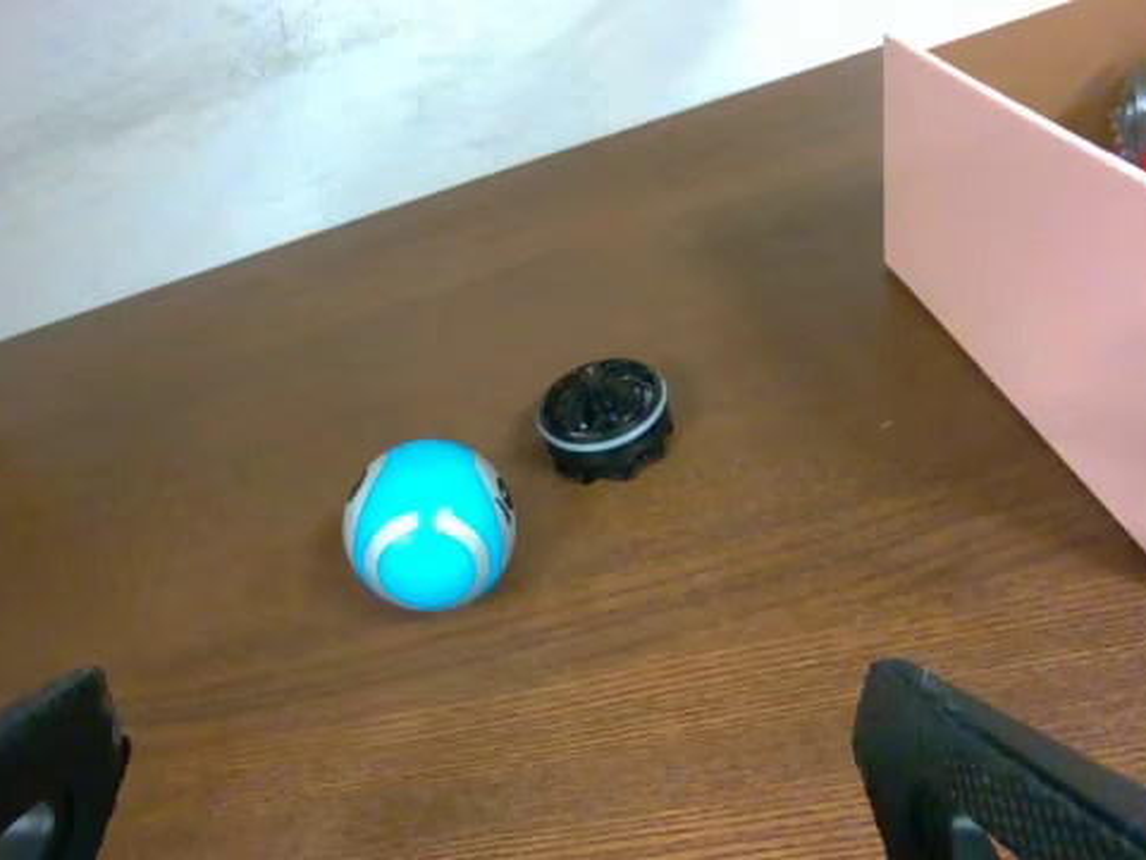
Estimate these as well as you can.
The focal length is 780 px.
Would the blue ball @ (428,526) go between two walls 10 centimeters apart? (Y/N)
Y

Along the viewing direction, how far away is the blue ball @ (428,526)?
approximately 250 millimeters

